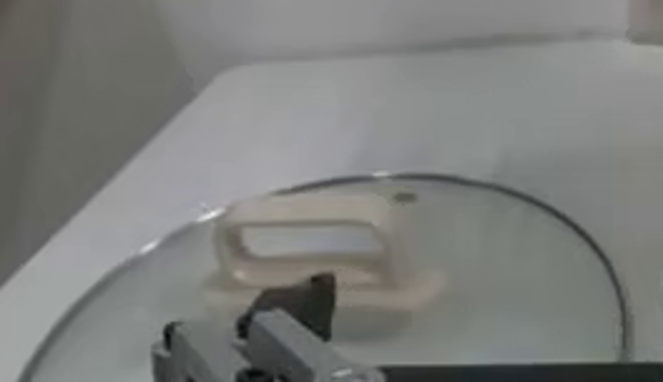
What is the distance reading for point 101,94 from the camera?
2.749 ft

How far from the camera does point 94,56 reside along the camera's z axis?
2.690 feet

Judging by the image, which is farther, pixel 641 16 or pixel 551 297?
pixel 551 297

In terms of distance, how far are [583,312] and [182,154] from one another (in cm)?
34.0

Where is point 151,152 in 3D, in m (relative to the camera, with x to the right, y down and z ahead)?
(-0.130, -0.030, 0.639)

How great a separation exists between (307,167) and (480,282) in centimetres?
18.8

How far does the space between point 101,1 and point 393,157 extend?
37.5cm

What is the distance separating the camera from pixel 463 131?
57.0 cm

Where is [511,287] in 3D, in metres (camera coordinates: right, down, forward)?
(0.089, 0.047, 0.407)

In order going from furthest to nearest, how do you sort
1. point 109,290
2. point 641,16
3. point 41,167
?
point 41,167 → point 109,290 → point 641,16

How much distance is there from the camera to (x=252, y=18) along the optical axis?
0.759 m

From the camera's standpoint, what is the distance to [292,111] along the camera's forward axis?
65.7cm

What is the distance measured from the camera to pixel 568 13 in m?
0.677

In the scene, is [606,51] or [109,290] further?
[606,51]

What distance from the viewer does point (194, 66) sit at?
0.797 metres

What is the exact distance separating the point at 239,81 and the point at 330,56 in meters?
0.084

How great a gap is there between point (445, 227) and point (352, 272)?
0.097 m

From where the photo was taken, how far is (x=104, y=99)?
84.0 cm

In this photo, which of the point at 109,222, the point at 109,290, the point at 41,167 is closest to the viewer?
the point at 109,290

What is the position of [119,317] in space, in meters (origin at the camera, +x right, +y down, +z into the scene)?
(-0.106, 0.063, 0.451)

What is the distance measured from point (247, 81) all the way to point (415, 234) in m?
0.323

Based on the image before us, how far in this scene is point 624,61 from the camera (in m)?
0.625

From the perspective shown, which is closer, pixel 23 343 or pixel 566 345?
pixel 566 345
